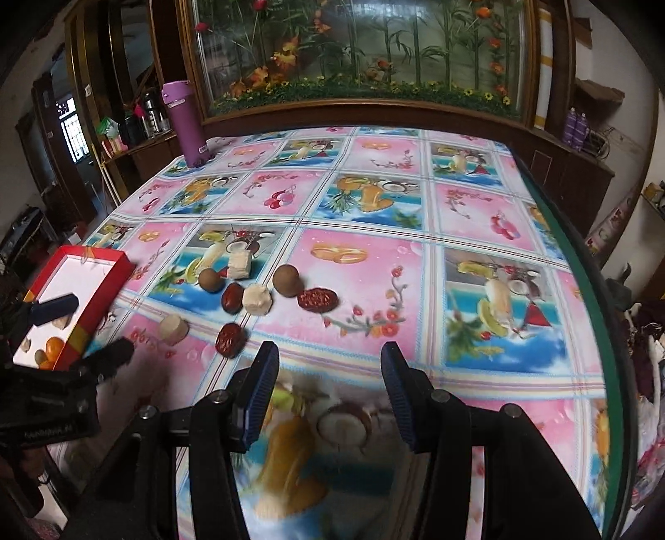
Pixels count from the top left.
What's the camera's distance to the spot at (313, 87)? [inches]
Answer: The camera is 40.6 in from the spot at (313, 87).
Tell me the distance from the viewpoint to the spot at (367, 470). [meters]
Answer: Estimated at 0.118 m.
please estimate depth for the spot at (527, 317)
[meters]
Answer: 0.172 m from the camera.
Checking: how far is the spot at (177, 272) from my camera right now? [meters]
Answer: The spot at (177, 272) sits about 0.248 m away.
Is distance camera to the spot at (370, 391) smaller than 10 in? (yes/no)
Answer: yes
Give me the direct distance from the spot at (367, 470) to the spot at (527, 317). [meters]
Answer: Roughly 0.178 m.
